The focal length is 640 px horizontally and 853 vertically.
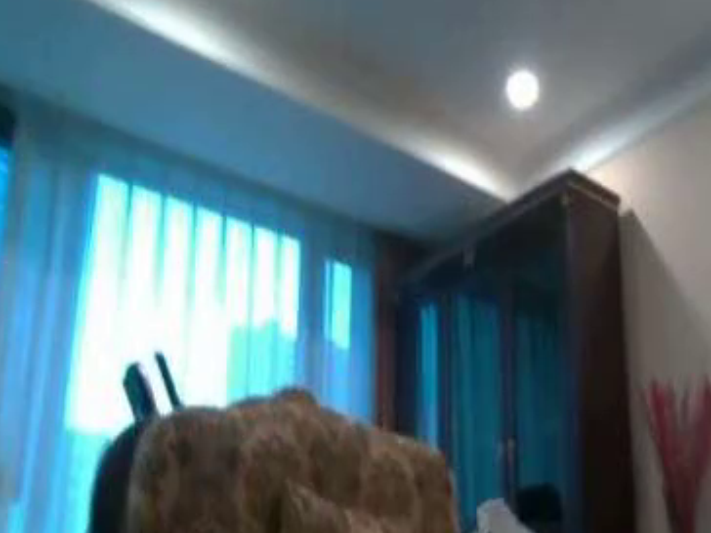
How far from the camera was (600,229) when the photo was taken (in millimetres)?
3159

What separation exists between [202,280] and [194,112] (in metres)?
0.78

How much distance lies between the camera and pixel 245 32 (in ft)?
10.44

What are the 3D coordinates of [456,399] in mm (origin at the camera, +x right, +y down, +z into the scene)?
(592, 580, 3631)

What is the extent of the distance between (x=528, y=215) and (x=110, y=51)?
6.775 ft

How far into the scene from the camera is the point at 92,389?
3.49 m

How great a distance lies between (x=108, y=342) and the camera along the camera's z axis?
3.58 m

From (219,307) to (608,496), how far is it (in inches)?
93.25

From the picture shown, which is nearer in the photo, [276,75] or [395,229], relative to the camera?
[276,75]

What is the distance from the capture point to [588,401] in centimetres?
288.3

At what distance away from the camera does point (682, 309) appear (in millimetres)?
2857

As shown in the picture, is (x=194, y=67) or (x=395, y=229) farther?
(x=395, y=229)

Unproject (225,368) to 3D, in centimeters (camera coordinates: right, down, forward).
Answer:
(-75.0, 45.8, 387.8)

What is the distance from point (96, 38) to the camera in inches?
121.29

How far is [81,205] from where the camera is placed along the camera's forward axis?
3.66 m

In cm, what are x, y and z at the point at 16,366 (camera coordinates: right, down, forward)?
(-163.3, 37.9, 334.4)

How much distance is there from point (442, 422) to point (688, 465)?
4.851ft

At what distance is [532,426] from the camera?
309.9 cm

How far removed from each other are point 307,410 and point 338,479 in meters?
0.18

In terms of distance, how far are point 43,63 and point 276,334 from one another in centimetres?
161.0
